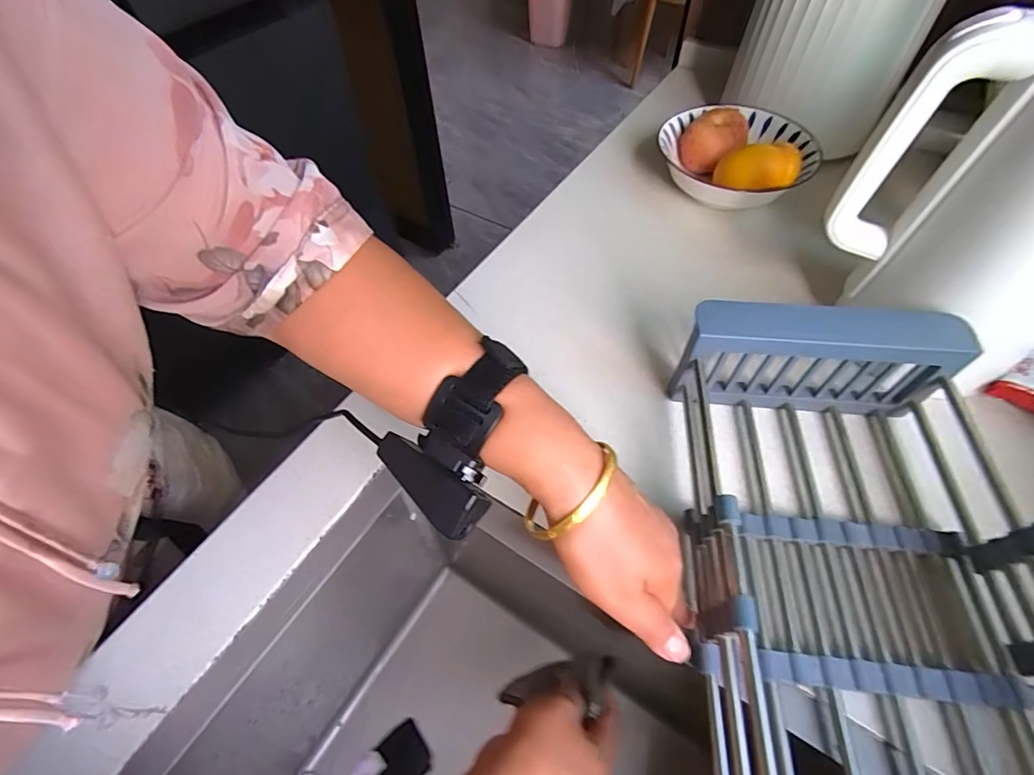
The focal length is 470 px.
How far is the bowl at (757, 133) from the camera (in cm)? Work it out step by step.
Endpoints: (658, 149), (822, 149)
Physical span ≈ 19.3 cm
Span in pixels = 822 − 658 = 164 px
Depth = focal length × physical span ÷ span in pixels = 470 × 19.3 ÷ 164 = 55.3 cm
